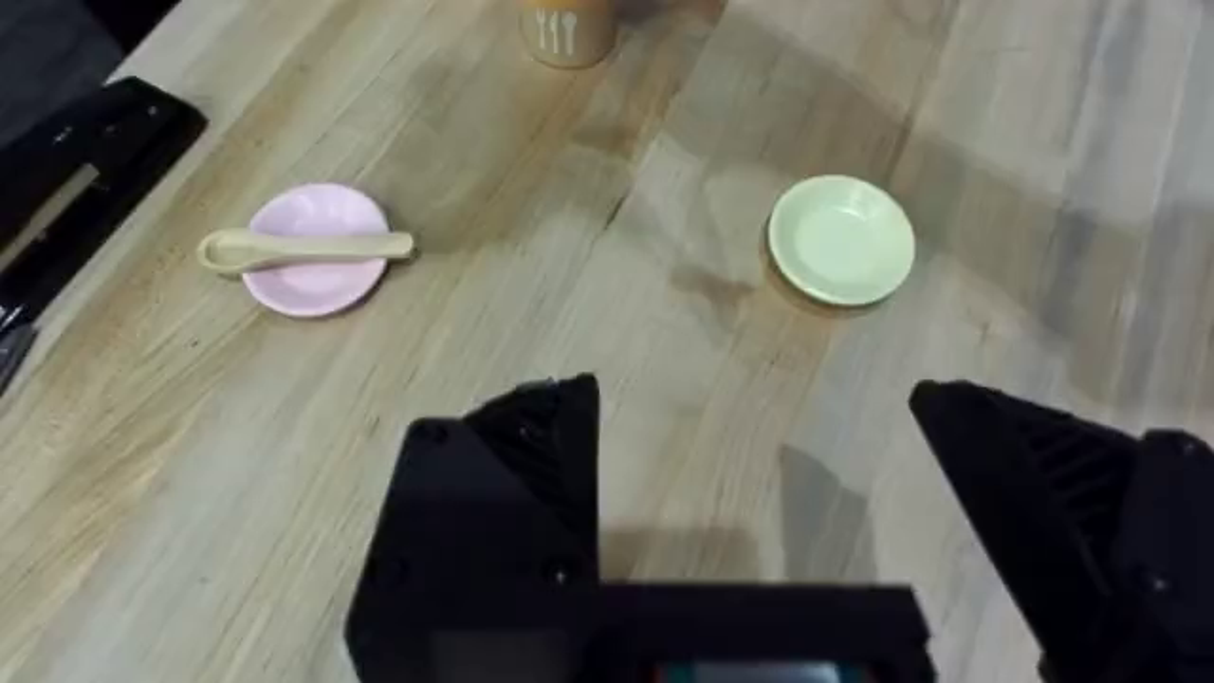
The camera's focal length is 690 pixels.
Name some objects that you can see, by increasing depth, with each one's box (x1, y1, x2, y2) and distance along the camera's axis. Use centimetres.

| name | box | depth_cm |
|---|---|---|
| wooden spoon | [197, 230, 415, 275] | 36.4 |
| pink plate | [243, 184, 389, 317] | 38.0 |
| green plate | [768, 176, 916, 305] | 38.4 |

